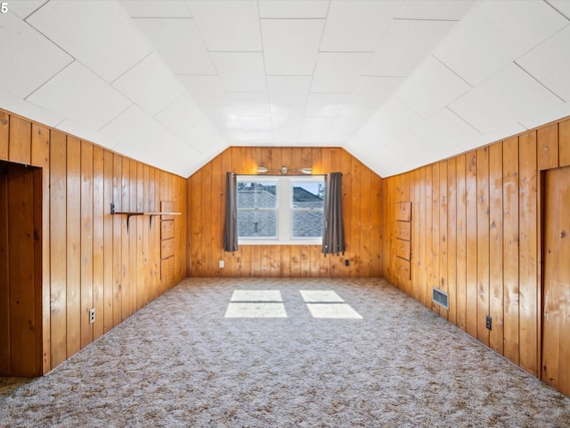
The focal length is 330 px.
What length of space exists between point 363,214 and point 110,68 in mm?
4490

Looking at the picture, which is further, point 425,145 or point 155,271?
point 155,271

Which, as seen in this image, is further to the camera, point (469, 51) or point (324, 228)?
point (324, 228)

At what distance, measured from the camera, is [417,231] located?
14.8 ft

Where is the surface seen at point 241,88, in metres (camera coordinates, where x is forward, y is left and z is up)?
(3.08, 0.41, 1.18)

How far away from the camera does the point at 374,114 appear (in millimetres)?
3833

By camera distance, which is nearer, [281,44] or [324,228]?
[281,44]

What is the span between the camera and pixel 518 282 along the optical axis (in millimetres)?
2565

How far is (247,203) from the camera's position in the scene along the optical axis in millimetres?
5979

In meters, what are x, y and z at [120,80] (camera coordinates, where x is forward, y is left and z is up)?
(2.37, 1.20, 0.97)

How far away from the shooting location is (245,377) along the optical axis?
93.7 inches

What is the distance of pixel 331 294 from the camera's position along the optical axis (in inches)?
185

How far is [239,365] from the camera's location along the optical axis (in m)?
2.57

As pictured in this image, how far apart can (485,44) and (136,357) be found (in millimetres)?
3348

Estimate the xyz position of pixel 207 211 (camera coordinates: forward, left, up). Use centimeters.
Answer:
(572, 135, 3)

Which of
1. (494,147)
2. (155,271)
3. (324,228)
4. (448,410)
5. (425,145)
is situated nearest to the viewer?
(448,410)

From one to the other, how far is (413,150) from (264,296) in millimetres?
2728

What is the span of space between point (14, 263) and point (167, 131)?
195cm

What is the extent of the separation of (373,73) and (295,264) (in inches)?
147

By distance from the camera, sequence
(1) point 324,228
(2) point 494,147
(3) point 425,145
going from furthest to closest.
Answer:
(1) point 324,228, (3) point 425,145, (2) point 494,147

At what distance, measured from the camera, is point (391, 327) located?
3.40m

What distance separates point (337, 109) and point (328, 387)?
280 cm

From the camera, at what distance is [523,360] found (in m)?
2.50
